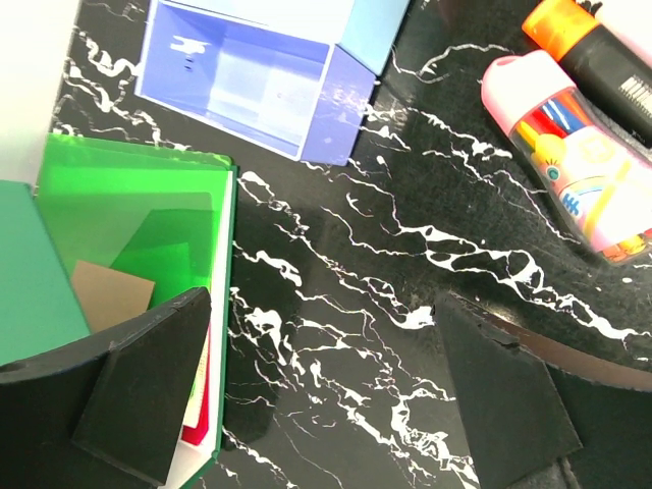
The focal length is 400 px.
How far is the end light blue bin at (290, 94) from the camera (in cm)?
31.3
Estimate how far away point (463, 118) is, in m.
0.272
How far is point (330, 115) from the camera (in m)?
0.262
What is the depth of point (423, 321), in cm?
29.1
